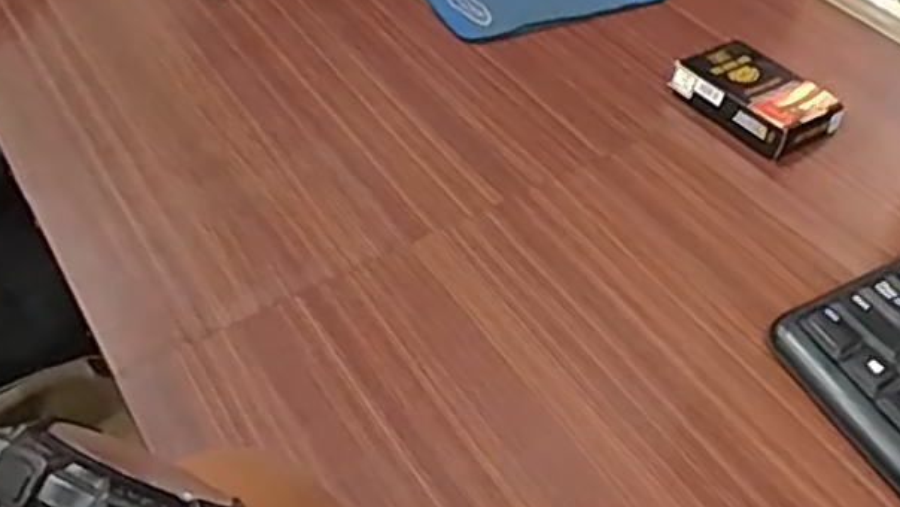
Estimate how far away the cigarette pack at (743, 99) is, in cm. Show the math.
Edge pixels: (680, 58), (821, 139)
True span: about 10.4 cm
Span in the image = sqrt((821 - 680)^2 + (139 - 58)^2) = 163 px
Focal length: about 880 px
Depth = focal length * true span / span in the image = 880 * 10.4 / 163 = 56.1 cm
